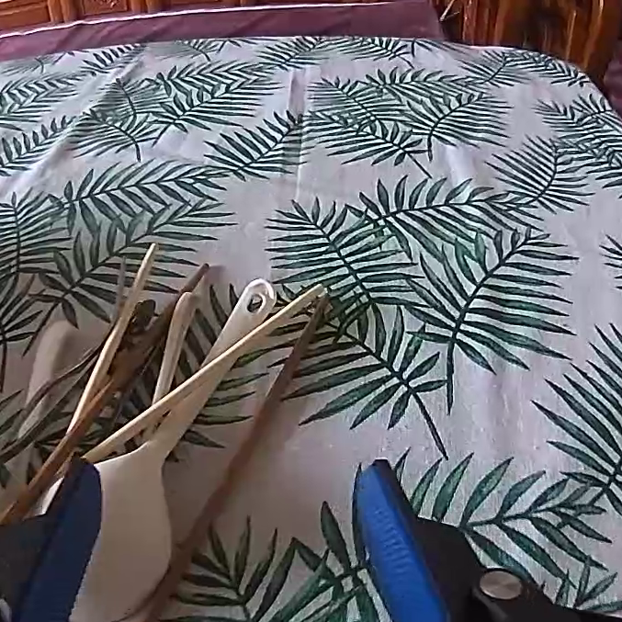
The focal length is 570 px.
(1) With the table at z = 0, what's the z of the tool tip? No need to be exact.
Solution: around 8 centimeters
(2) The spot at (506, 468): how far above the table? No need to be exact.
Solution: around 0 centimeters
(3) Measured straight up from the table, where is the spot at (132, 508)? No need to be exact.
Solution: around 2 centimeters
